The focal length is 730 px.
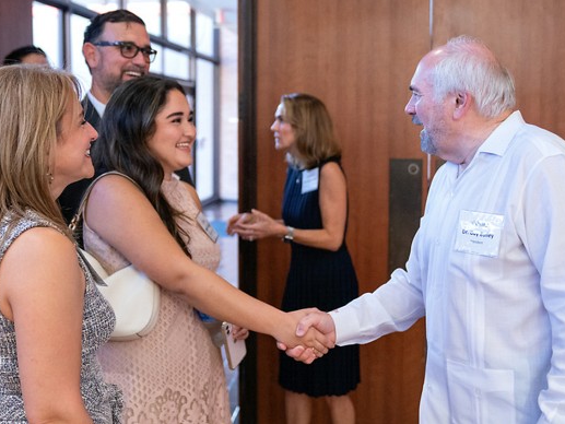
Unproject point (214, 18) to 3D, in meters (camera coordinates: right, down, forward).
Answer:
(-1.32, -3.77, 14.29)

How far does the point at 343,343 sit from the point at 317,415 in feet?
4.75

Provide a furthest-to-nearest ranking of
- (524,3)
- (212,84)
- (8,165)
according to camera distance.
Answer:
(212,84) > (524,3) > (8,165)

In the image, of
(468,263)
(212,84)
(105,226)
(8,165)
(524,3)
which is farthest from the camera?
(212,84)

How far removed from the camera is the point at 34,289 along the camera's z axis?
130 cm

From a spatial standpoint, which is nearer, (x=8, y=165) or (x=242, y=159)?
(x=8, y=165)

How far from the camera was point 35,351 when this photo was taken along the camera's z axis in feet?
4.27

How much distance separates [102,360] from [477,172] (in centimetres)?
115

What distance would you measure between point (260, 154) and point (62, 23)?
3.90 meters

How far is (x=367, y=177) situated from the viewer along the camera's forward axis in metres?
3.44

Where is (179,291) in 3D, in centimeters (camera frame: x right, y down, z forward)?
(-29, 22, 208)

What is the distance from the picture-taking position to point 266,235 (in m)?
3.18

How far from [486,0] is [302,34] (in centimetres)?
84

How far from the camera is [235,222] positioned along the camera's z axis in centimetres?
320

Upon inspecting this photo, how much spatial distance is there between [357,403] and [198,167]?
37.1 ft

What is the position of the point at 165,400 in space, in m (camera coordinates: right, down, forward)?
(-0.34, 0.54, 2.11)

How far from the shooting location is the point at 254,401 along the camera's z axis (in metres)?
3.65

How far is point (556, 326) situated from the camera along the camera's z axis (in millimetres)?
1538

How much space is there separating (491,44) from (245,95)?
114 centimetres

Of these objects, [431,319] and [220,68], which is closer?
[431,319]

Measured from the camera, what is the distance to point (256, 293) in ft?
11.8

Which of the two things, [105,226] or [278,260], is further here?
[278,260]

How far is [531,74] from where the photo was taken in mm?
3241
